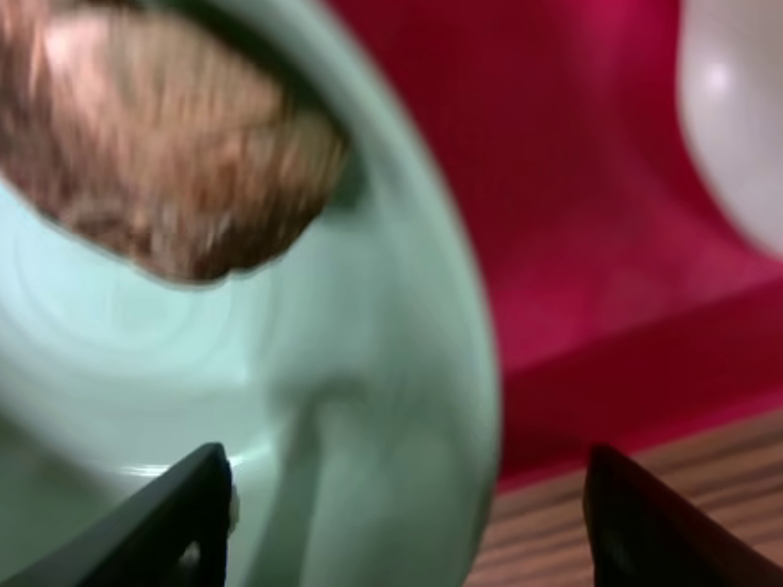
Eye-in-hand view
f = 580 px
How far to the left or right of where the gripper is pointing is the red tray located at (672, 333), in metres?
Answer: Right: 0.048m
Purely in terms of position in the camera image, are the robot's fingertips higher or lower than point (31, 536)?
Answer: Higher
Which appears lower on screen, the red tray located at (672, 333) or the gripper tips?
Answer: The gripper tips
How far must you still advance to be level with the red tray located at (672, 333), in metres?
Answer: 0.017m
